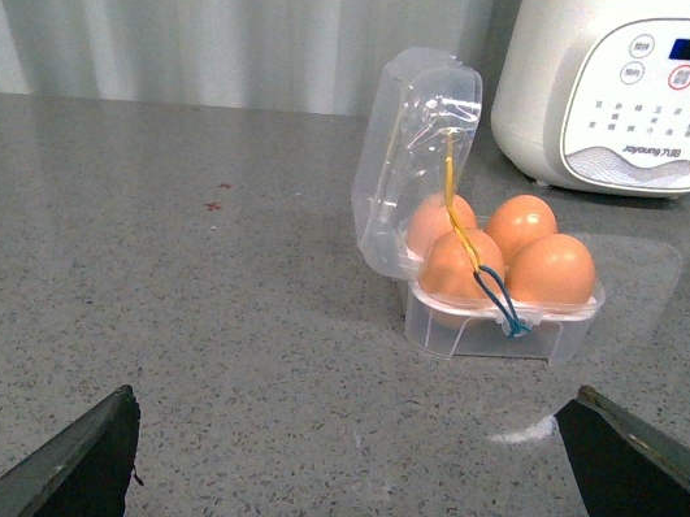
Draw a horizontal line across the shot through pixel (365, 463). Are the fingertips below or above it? Above
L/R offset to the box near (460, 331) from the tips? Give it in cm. Right: 7.0 cm
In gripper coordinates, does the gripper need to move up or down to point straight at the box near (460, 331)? Down
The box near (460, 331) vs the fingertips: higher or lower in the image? Higher
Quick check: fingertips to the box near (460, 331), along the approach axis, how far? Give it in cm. About 13.8 cm
